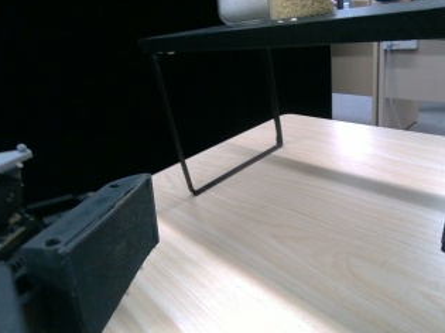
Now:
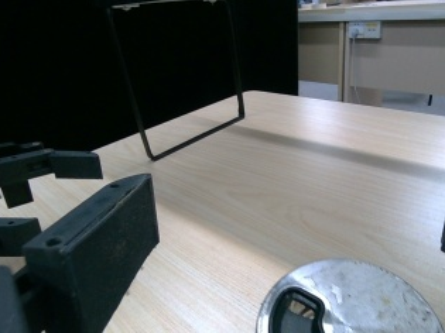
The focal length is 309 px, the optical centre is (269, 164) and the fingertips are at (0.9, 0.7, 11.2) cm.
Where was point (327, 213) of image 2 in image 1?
[375, 263]
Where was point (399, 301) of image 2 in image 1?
out of view
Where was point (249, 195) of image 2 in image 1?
[292, 238]
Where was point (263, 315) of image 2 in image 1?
out of view
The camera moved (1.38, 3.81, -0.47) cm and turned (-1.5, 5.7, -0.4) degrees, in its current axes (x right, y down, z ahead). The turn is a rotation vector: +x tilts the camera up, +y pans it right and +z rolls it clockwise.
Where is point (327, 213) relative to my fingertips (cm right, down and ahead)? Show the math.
In image 1: (375, 263)
Lens distortion: small
Corrected for the turn = (375, 263) rotated by (1.5, -5.7, 0.4) degrees = (340, 252)
Parallax in y = 252 − 213 = 39 px
Pixels from centre = 252 − 164 = 88 px
Depth = (focal length × move down − pixels from centre × move ahead) ÷ parallax = (309 × 3.81 − 88 × (-0.47)) ÷ 39 = (1177.29 − (-41.36)) ÷ 39 = 1218.65 ÷ 39 = 31.2 cm
Right of the camera = (x − centre x) × depth ÷ focal length = (327 − 269) × 31.2 ÷ 309 = 5.9 cm
Down from the camera = (y − centre y) × depth ÷ focal length = (213 − 164) × 31.2 ÷ 309 = 4.9 cm
Offset = (right, down, depth) − fingertips = (5.9, 4.9, 31.2) − (0.9, 0.7, 11.2) = (5.0, 4.2, 20.0) cm
If I closed now, would that point be between the fingertips? no
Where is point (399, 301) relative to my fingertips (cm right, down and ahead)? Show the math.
In image 1: out of view, so can't triangulate
Depth by eye ≈ 9.5 cm
Right of the camera = (x − centre x) × depth ÷ focal length = (399 − 269) × 9.5 ÷ 309 = 4.0 cm
Down from the camera = (y − centre y) × depth ÷ focal length = (301 − 164) × 9.5 ÷ 309 = 4.2 cm
Offset = (right, down, depth) − fingertips = (4.0, 4.2, 9.5) − (0.9, 0.7, 11.2) = (3.1, 3.5, -1.7) cm
If I closed now, would that point be between the fingertips? no
